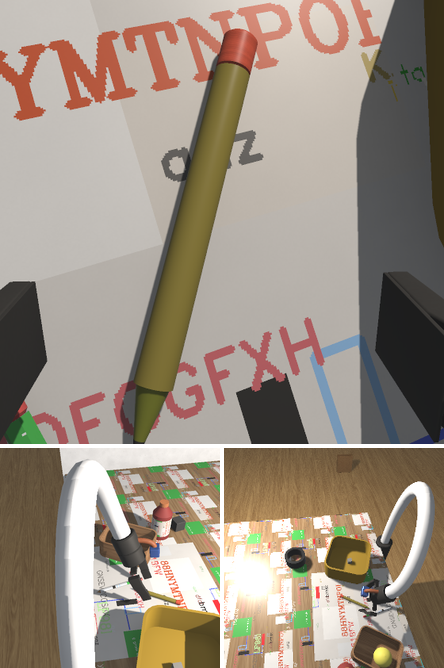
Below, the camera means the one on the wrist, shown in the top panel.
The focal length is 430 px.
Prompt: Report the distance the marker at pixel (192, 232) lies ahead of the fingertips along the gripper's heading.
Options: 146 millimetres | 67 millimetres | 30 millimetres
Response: 30 millimetres

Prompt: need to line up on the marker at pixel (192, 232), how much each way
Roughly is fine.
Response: 6 millimetres to the left, 13 millimetres up

